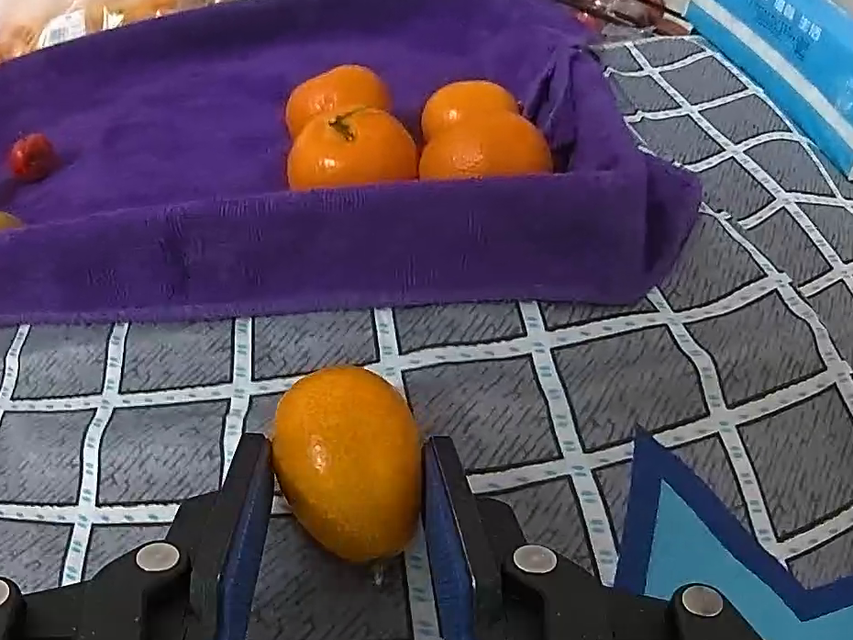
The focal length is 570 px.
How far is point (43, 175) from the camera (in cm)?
24.3
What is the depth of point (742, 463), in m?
0.113
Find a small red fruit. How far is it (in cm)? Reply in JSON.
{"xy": [30, 153], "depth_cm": 23.5}
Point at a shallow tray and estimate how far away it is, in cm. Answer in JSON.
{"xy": [243, 252], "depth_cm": 15.8}
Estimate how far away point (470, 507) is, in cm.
9.0
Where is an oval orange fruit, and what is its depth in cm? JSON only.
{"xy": [348, 474], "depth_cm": 10.3}
